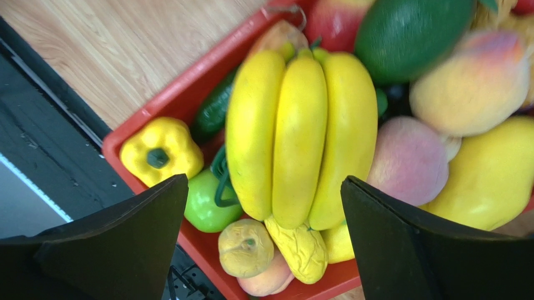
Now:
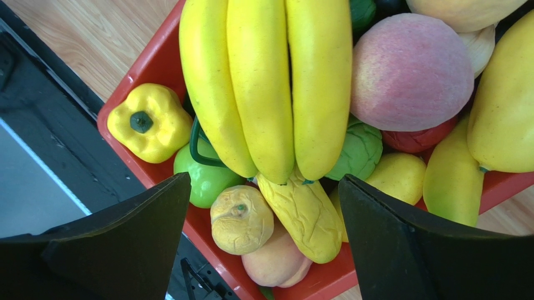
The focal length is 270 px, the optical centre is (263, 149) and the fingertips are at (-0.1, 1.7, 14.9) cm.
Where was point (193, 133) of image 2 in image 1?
[221, 184]
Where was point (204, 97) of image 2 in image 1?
[245, 171]
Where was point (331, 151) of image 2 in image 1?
[339, 217]
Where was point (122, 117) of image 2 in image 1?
[139, 154]
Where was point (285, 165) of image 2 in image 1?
[301, 220]
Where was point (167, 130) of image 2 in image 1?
[183, 167]
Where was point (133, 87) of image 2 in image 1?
[148, 120]
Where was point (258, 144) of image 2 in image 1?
[284, 209]
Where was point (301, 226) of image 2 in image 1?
[299, 259]
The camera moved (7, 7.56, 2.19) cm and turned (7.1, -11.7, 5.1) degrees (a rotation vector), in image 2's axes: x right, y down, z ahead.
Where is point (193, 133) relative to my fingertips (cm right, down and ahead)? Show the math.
In image 1: (221, 184)
Lens distortion: small
Corrected for the turn = (221, 184) rotated by (-7.1, 11.7, -5.1) degrees = (281, 220)
Shift in x = 281 − 193 = 88 px
Pixels from centre = 281 − 263 = 18 px
Depth = (focal length × move right − pixels from centre × move ahead) ÷ shift = (270 × 7 − 18 × 2.19) ÷ 88 = (1890 − 39.42) ÷ 88 = 1850.58 ÷ 88 = 21.0 cm
Right of the camera = (x − centre x) × depth ÷ focal length = (193 − 263) × 21.0 ÷ 270 = -5.4 cm
Down from the camera = (y − centre y) × depth ÷ focal length = (133 − 149) × 21.0 ÷ 270 = -1.2 cm
Offset = (right, down, depth) − fingertips = (-5.4, -1.2, 21.0) − (-0.1, 1.7, 14.9) = (-5.3, -2.9, 6.1) cm
Between the fingers? no
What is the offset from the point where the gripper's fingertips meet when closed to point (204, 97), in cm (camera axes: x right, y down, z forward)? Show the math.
In image 1: (245, 171)
Lens distortion: small
Corrected for the turn = (245, 171) rotated by (-7.1, 11.7, -5.1) degrees = (304, 205)
Shift in y = 205 − 97 = 108 px
Pixels from centre = 205 − 149 = 56 px
Depth = (focal length × move down − pixels from centre × move ahead) ÷ shift = (270 × 7.56 − 56 × 2.19) ÷ 108 = (2041.2 − 122.64) ÷ 108 = 1918.56 ÷ 108 = 17.8 cm
Right of the camera = (x − centre x) × depth ÷ focal length = (204 − 263) × 17.8 ÷ 270 = -3.9 cm
Down from the camera = (y − centre y) × depth ÷ focal length = (97 − 149) × 17.8 ÷ 270 = -3.4 cm
Offset = (right, down, depth) − fingertips = (-3.9, -3.4, 17.8) − (-0.1, 1.7, 14.9) = (-3.8, -5.1, 2.9) cm
Between the fingers? no
